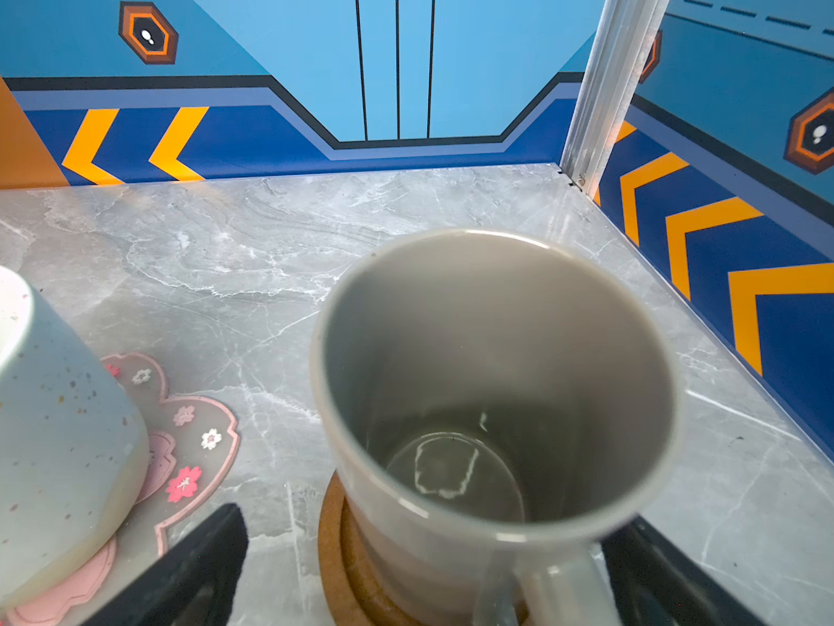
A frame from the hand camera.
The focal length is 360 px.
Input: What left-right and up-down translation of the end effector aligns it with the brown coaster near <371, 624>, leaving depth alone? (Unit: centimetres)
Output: 1.8 left, 7.0 down
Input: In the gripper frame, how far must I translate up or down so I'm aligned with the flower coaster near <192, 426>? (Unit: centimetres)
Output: 5.0 down
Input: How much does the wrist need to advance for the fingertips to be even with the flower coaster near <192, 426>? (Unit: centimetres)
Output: 8.8
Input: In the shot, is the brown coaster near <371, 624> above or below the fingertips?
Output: below
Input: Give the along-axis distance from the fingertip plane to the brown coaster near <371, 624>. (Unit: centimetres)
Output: 1.1
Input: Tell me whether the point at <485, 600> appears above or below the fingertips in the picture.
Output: below
